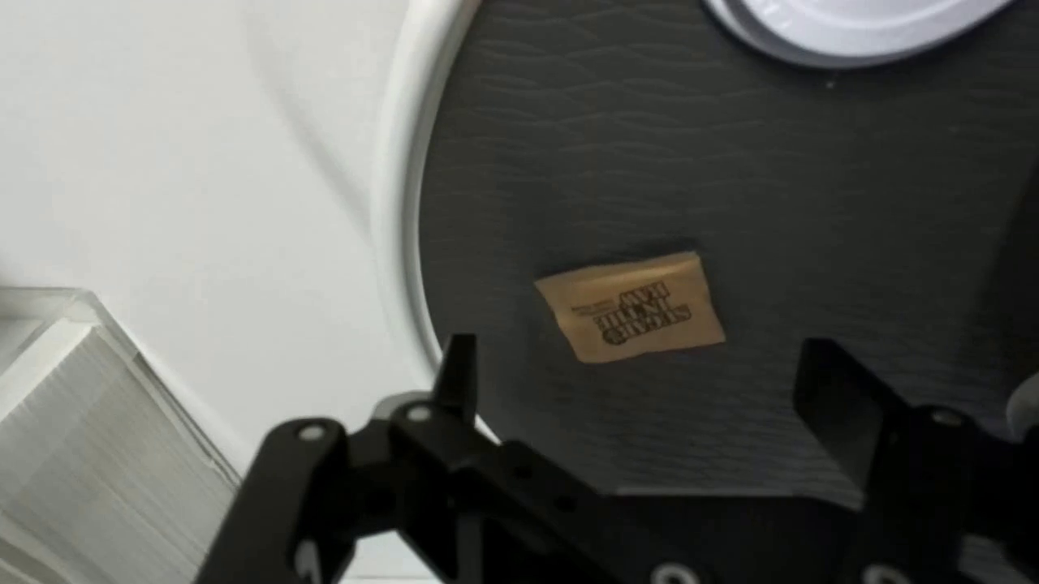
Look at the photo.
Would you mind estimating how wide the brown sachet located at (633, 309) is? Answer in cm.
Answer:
6.1 cm
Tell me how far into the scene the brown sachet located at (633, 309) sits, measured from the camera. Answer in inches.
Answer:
9.1 in
